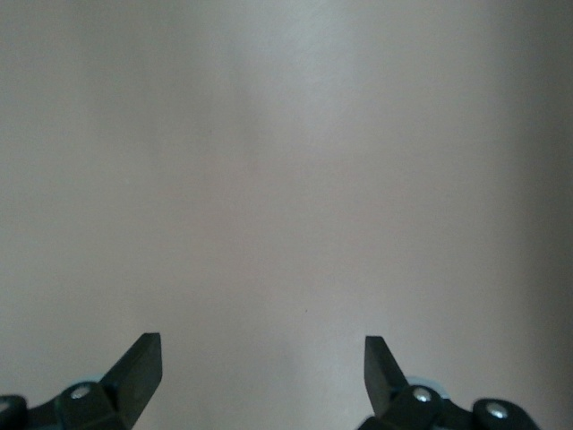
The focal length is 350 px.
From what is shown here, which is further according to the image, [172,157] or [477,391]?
[477,391]

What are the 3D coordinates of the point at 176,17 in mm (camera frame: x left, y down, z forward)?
(115, -205, 353)

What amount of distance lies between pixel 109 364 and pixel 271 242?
0.221 meters

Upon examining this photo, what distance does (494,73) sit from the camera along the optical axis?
0.364m

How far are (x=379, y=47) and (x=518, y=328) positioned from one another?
343 mm

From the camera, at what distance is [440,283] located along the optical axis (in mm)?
377

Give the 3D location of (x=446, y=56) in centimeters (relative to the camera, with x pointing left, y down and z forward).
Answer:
(-16.6, -16.8, 36.2)

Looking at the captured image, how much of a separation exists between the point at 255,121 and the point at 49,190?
8.98 inches

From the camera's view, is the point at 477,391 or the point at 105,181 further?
the point at 477,391

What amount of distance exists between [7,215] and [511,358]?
1.866 feet

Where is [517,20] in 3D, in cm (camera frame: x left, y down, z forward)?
(-24.1, -20.7, 36.2)

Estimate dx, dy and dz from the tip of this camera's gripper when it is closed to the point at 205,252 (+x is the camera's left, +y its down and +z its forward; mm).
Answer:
(78, -22, 204)

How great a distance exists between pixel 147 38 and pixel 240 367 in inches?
14.24

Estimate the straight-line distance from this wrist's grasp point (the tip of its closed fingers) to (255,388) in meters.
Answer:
0.252

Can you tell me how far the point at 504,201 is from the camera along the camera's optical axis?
1.224ft

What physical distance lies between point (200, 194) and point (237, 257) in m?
0.077

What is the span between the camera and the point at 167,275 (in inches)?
14.51

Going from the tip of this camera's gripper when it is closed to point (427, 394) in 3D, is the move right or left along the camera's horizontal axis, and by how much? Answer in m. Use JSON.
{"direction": "right", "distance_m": 0.052}

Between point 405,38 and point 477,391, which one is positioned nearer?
point 405,38

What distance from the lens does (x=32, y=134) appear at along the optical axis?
357 mm

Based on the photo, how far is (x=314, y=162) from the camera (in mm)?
366

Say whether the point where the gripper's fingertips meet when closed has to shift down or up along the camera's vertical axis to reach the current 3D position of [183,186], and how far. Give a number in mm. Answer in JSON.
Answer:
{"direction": "up", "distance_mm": 91}

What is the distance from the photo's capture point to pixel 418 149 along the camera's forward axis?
367 mm

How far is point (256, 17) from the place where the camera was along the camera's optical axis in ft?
1.165

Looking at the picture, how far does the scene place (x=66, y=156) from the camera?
0.359m
